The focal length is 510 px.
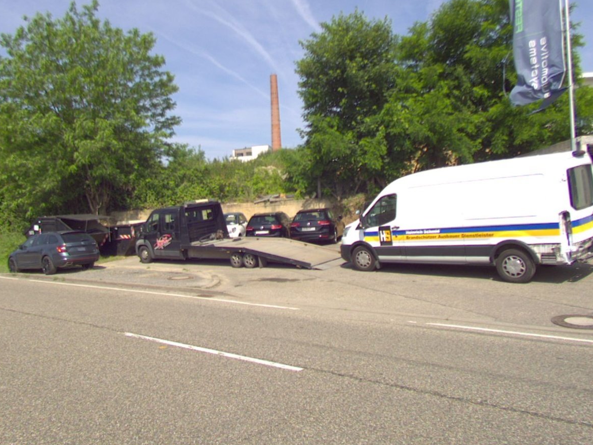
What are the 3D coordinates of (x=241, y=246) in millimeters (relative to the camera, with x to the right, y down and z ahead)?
(-1885, 775, 16980)

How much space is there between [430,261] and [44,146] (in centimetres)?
1979

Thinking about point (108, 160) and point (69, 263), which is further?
point (108, 160)

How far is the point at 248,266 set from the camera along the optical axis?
16.0 metres

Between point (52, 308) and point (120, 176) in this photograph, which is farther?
point (120, 176)

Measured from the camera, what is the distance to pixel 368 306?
9747mm

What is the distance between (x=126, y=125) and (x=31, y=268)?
11.3 meters

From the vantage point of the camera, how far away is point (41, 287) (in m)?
13.6

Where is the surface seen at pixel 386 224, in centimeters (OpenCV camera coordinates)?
(217, 6, 1289)

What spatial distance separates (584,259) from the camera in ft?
34.5

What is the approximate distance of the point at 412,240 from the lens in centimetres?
1246

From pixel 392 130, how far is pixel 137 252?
1201cm

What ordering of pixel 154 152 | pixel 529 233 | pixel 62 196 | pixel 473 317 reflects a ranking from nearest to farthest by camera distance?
pixel 473 317, pixel 529 233, pixel 62 196, pixel 154 152

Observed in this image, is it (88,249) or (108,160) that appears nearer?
(88,249)

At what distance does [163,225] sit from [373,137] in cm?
1077

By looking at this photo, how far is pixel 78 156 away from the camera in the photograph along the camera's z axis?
21.2 meters

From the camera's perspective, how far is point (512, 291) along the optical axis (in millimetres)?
10179

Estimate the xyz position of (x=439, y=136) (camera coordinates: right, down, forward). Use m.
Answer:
(6.16, -3.64, 23.14)

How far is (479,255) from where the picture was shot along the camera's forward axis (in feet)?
37.5

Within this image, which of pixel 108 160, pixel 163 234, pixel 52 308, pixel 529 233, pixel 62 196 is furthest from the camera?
pixel 62 196

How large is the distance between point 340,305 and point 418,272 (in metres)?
3.62

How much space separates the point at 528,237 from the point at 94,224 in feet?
58.4

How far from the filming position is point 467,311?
894cm
